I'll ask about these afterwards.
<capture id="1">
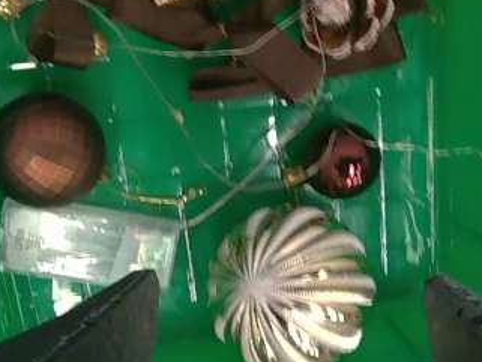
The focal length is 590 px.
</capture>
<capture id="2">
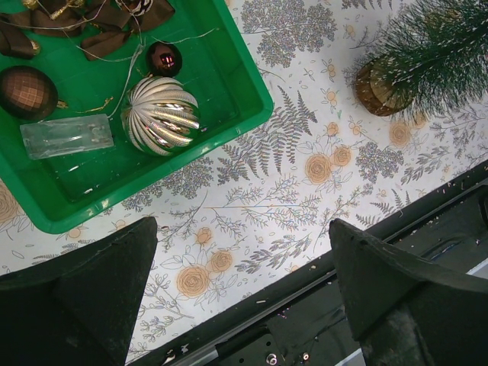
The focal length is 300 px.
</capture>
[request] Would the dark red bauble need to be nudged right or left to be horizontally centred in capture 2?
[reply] right
